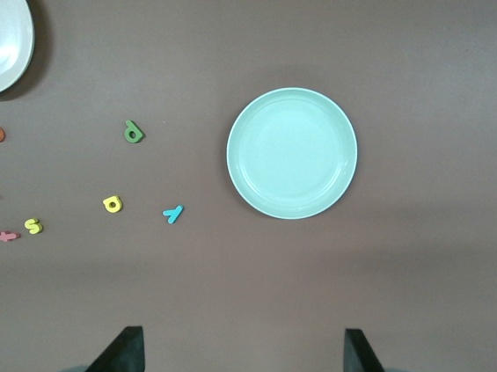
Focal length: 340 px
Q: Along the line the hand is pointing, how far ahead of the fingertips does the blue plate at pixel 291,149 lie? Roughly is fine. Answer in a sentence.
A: Counting only the direction the gripper points, the blue plate at pixel 291,149 is ahead of the jaw tips by 0.39 m.
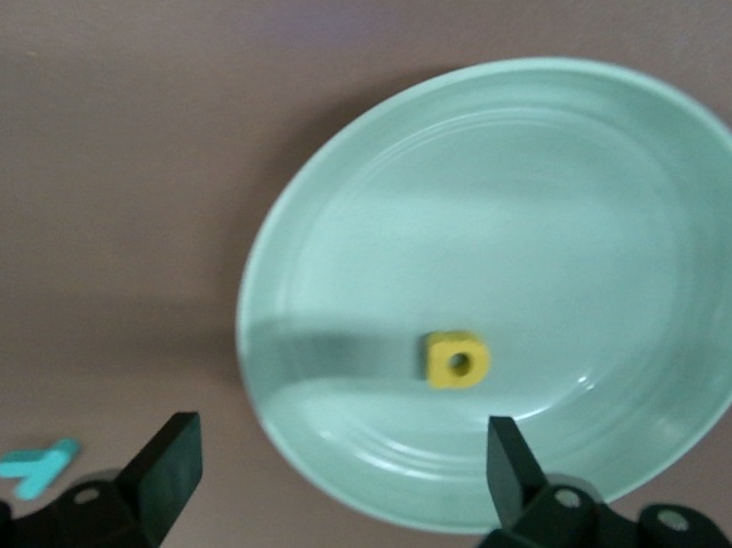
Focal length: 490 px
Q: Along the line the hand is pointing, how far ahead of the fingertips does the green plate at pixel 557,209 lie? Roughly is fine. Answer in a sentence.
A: Counting only the direction the gripper points, the green plate at pixel 557,209 is ahead of the jaw tips by 0.03 m.
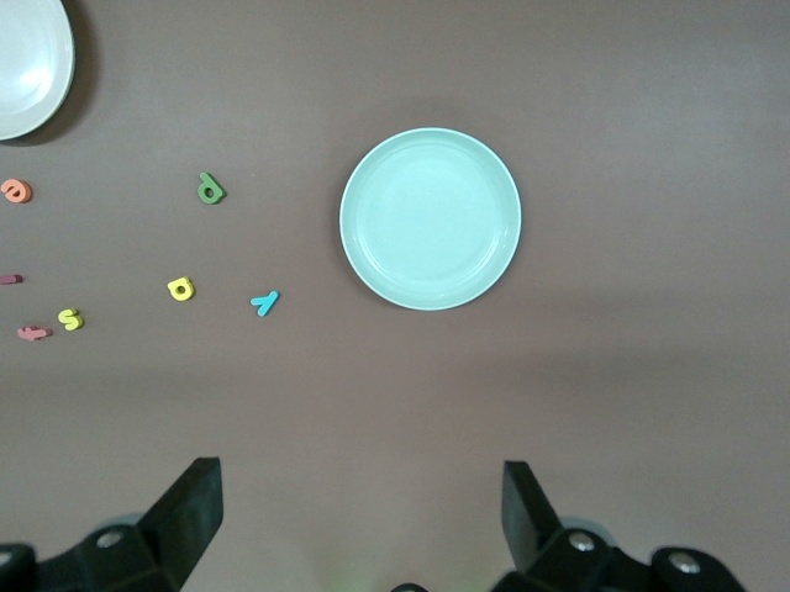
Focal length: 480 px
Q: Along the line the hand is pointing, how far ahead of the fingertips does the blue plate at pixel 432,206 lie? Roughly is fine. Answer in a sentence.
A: Counting only the direction the gripper points, the blue plate at pixel 432,206 is ahead of the jaw tips by 0.39 m.
